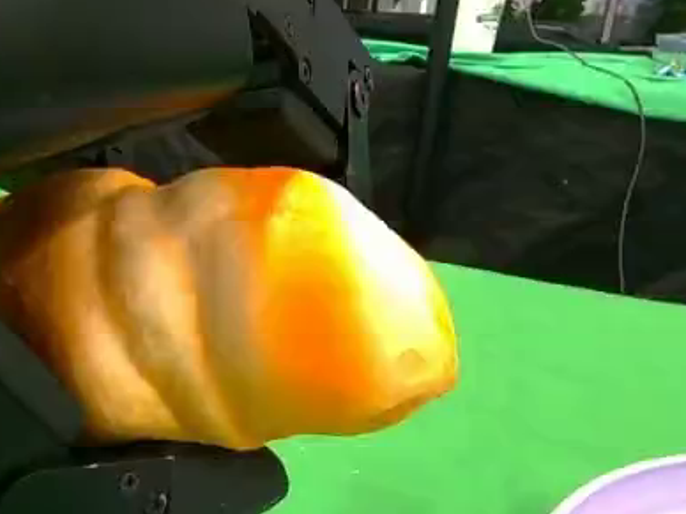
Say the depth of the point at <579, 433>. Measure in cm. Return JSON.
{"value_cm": 26.4}
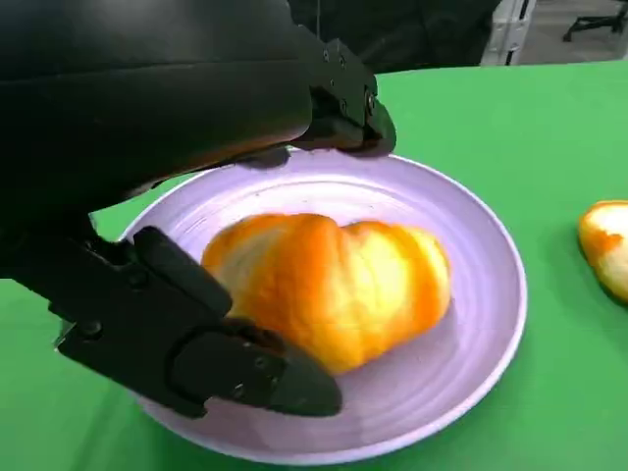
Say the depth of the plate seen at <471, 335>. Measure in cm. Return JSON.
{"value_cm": 17.1}
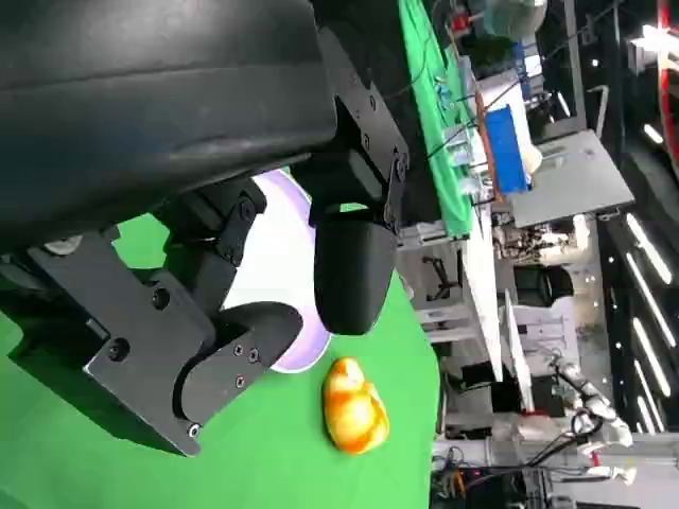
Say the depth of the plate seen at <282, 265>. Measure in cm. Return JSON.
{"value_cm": 42.1}
